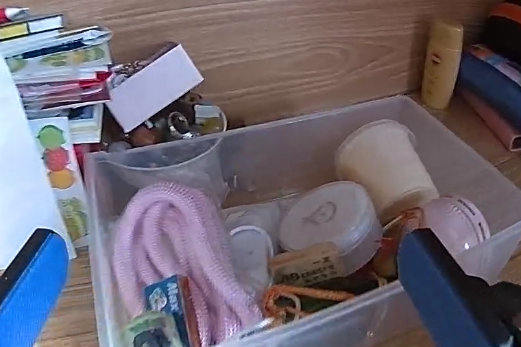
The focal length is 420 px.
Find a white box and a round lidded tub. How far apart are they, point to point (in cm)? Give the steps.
White box: pixel (155, 88), depth: about 30.7 cm
Round lidded tub: pixel (327, 221), depth: about 25.2 cm
Difference in the image plane: about 14.4 cm
Depth difference = 30.7 - 25.2 = 5.5 cm
Total distance = sqrt(difference in the image plane^2 + depth difference^2) = sqrt(14.4^2 + 5.5^2) = 15.4 cm
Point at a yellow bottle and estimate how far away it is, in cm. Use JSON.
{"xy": [443, 64], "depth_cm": 42.2}
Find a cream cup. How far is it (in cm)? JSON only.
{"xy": [385, 163], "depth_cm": 28.5}
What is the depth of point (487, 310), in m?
0.067
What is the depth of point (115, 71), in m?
0.328
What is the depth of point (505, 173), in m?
0.349
